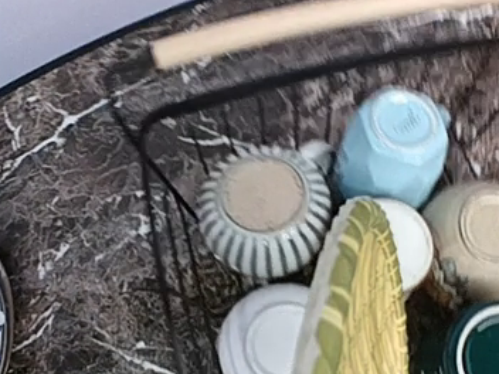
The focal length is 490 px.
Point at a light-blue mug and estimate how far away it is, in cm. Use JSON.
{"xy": [393, 148], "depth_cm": 31.0}
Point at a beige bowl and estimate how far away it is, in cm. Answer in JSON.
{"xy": [481, 224], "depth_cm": 34.3}
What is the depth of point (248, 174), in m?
0.344
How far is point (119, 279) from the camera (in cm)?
43.2
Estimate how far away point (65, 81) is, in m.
0.503
